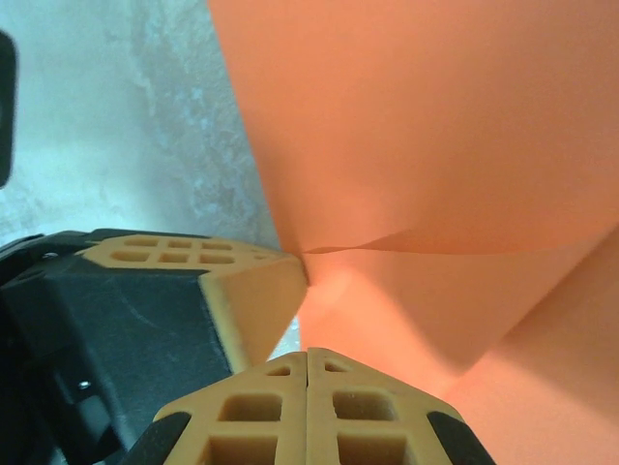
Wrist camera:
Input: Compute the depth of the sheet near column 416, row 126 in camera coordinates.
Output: 0.089 metres.
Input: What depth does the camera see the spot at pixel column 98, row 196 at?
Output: 0.226 metres.
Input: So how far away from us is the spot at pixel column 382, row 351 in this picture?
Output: 0.116 metres.
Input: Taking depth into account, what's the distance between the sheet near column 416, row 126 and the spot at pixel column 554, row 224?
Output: 0.036 metres.
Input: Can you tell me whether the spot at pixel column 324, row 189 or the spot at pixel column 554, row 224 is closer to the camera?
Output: The spot at pixel column 554, row 224.
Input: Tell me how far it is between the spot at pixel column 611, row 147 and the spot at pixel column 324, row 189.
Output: 0.067 metres.
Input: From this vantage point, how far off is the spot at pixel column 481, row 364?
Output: 0.096 metres.
